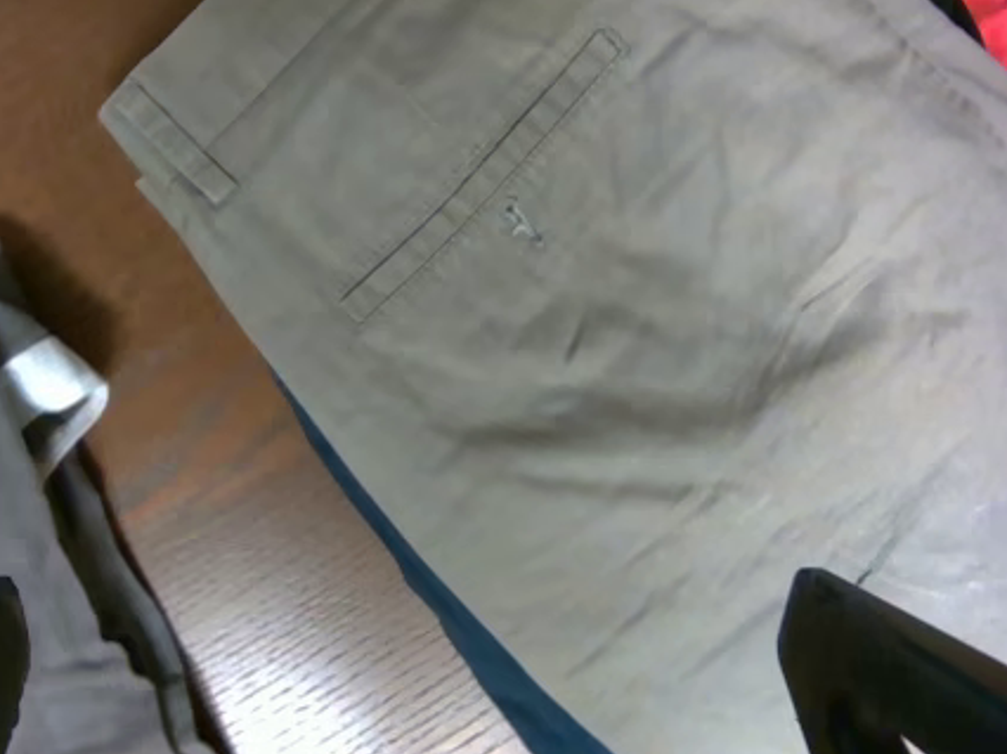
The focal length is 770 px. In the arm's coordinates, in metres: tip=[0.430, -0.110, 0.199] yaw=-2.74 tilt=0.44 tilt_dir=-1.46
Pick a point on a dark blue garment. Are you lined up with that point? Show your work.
Dark blue garment: at (563, 738)
Where the gripper would land: (332, 449)
Gap right in the picture ≈ 0.095 m
Gap up in the picture ≈ -0.121 m
Picture right, in the arm's axes = (cos(yaw), sin(yaw)) = (cos(-2.74), sin(-2.74)) = (-0.920, -0.391)
Picture up, in the arm's axes = (-sin(yaw), cos(yaw)) = (0.391, -0.920)
Move = gap right * picture right + gap up * picture up = 0.095 * (-0.920, -0.391) + (-0.121) * (0.391, -0.920) = (-0.135, 0.074) m
New position = tip + move = (0.430, -0.110) + (-0.135, 0.074) = (0.295, -0.036) m
Distance to move = sqrt((-0.135)^2 + 0.074^2) = 0.154 m
Lined up (within 0.02 m)? 0.154 >= 0.02, so no
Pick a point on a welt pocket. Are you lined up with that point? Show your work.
Welt pocket: at (596, 55)
Where the gripper would land: (332, 449)
Gap right in the picture ≈ 0.093 m
Gap up in the picture ≈ 0.141 m
Picture right, in the arm's axes = (cos(yaw), sin(yaw)) = (cos(-2.74), sin(-2.74)) = (-0.920, -0.391)
Picture up, in the arm's axes = (-sin(yaw), cos(yaw)) = (0.391, -0.920)
Move = gap right * picture right + gap up * picture up = 0.093 * (-0.920, -0.391) + 0.141 * (0.391, -0.920) = (-0.030, -0.166) m
New position = tip + move = (0.430, -0.110) + (-0.030, -0.166) = (0.400, -0.276) m
Distance to move = sqrt((-0.030)^2 + (-0.166)^2) = 0.169 m
Lined up (within 0.02 m)? 0.169 >= 0.02, so no
